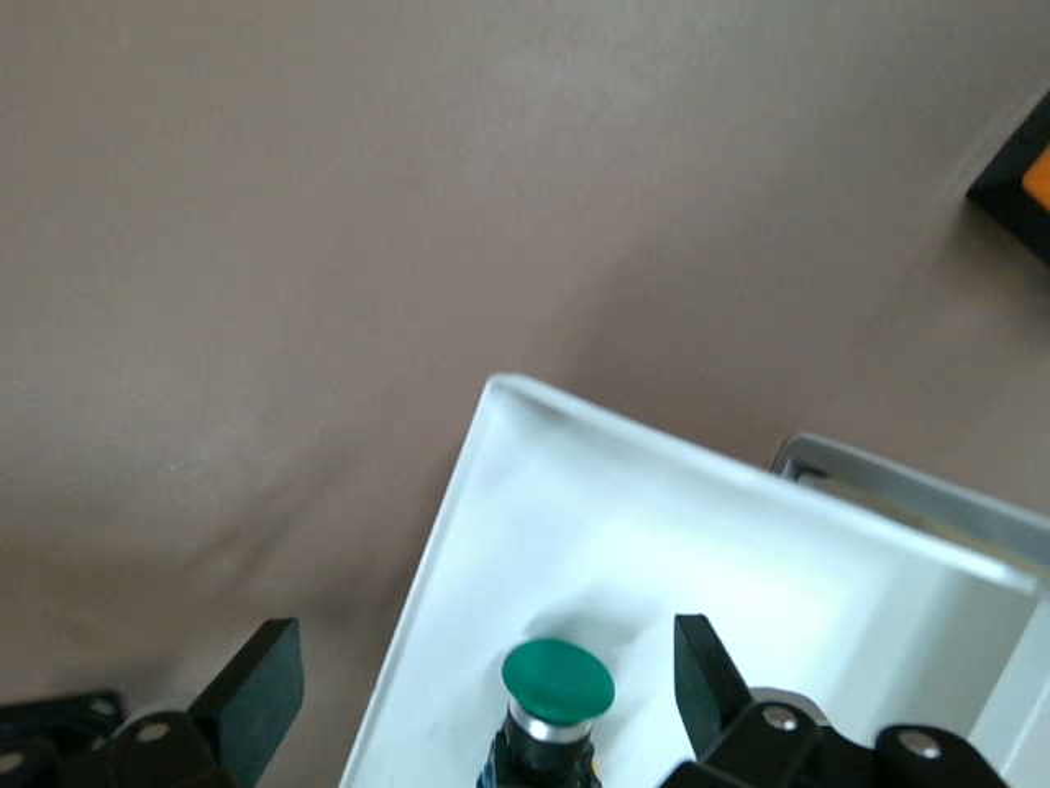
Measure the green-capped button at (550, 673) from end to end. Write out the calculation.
Actual span ≈ 3.5 cm
Edge pixels: (522, 645), (593, 716)
Apparent span = √((593 - 522)² + (716 - 645)²) = 100 px
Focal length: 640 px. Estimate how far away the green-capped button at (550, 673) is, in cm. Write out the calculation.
Distance from the camera = focal length · actual span / apparent span = 640 · 3.5 / 100 = 22.4 cm
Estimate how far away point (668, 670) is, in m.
0.24
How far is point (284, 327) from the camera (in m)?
0.29
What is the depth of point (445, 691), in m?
0.24
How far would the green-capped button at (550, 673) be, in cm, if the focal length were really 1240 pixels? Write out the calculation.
Distance from the camera = focal length · actual span / apparent span = 1240 · 3.5 / 100 = 43.4 cm
